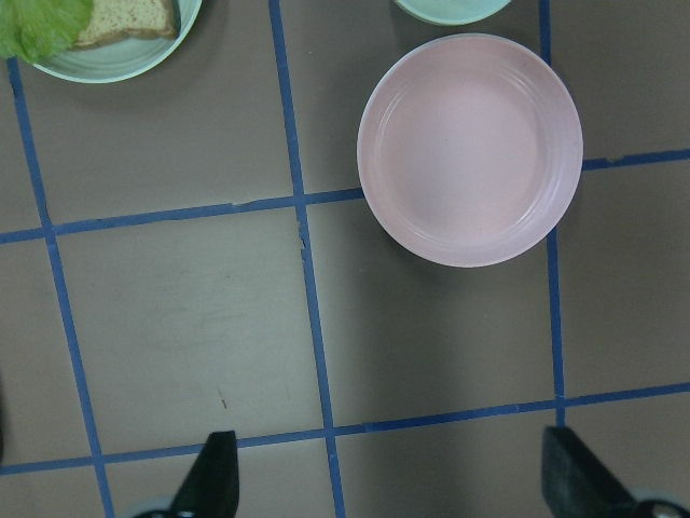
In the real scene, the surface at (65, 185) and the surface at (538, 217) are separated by seventeen inches, point to point.
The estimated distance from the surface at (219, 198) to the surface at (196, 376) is seven inches.
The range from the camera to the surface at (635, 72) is eighteen inches.
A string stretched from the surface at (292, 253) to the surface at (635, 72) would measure fourteen inches.
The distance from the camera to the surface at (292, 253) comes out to nineteen inches.
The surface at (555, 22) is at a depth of eighteen inches.
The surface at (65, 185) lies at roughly eighteen inches from the camera.
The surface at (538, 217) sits eighteen inches from the camera.
